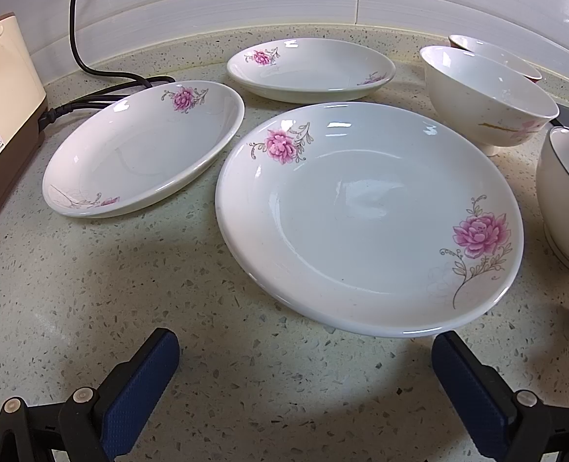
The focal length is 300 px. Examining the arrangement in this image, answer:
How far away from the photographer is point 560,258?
0.130m

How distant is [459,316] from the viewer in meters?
0.091

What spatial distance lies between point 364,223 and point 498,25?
1.332ft

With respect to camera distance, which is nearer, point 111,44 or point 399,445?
point 399,445

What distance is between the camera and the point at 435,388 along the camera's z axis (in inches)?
3.98

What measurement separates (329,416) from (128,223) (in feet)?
0.496

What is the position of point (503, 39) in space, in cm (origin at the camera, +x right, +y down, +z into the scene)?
(31.2, -28.8, 28.4)

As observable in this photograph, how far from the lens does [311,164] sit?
0.176 m

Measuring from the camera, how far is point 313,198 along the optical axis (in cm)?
16.2

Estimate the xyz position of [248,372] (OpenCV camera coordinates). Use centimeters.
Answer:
(-1.6, 5.7, 11.2)

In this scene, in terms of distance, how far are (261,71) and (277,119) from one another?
0.152 metres

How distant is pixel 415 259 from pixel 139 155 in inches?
8.07

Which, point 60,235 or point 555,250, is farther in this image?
point 60,235

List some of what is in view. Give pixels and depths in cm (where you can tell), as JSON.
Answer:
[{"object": "speckled counter", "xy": [65, 299], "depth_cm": 13.5}, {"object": "black cord", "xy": [73, 8]}, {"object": "big plate", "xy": [359, 220], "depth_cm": 15.3}]

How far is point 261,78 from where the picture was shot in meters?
0.279

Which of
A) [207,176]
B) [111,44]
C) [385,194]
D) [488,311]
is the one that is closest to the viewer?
[488,311]

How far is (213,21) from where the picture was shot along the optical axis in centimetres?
28.5

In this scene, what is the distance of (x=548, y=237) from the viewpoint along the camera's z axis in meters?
0.141
